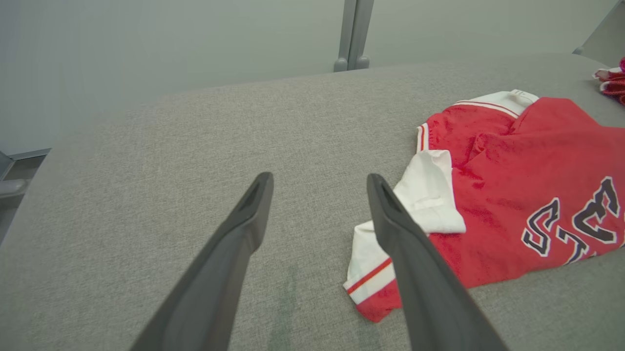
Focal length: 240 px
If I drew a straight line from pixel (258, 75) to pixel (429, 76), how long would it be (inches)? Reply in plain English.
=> The actual distance between pixel (258, 75) and pixel (429, 76) is close to 17.6 inches.
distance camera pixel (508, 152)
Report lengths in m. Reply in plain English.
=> The distance between the lens and pixel (508, 152) is 0.240 meters.
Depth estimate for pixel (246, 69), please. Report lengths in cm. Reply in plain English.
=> From where the picture was taken, pixel (246, 69) is about 63.8 centimeters away.
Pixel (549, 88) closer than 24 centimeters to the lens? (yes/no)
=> No.
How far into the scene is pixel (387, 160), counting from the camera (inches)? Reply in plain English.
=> The depth of pixel (387, 160) is 10.3 inches.
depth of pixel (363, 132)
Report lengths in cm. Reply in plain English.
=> Pixel (363, 132) lies at roughly 29.0 centimeters from the camera.
